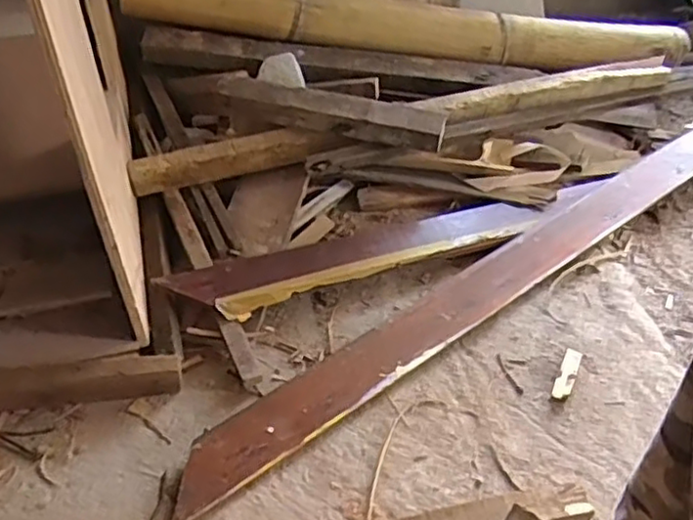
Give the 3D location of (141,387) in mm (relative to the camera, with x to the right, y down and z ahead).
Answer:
(-287, 178, 962)

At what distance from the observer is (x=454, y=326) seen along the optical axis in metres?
1.059

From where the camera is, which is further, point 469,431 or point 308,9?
point 308,9

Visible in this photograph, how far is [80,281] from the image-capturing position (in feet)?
3.756

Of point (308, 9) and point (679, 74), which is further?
point (679, 74)

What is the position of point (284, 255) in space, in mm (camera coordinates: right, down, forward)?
(-101, -8, 1113)

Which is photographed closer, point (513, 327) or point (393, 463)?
point (393, 463)

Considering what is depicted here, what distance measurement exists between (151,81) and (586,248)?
91.6cm

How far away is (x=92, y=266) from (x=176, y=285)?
7.86 inches

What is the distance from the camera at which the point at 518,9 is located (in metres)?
1.840

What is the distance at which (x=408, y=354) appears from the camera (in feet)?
3.349

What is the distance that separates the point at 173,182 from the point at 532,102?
72.2 centimetres

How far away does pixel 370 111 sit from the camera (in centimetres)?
117.9

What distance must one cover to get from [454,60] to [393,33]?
0.491ft

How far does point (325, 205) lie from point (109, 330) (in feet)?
1.433

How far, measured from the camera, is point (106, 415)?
964 mm

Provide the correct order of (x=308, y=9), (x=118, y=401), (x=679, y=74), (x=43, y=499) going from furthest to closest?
(x=679, y=74)
(x=308, y=9)
(x=118, y=401)
(x=43, y=499)

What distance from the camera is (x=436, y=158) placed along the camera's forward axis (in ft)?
4.172

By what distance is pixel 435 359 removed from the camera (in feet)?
3.366

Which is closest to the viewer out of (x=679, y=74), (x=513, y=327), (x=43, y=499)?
(x=43, y=499)

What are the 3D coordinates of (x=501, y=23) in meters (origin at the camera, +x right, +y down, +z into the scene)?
(0.342, -0.519, 1.456)

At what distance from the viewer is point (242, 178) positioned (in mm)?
1218

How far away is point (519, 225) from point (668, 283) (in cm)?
28.1
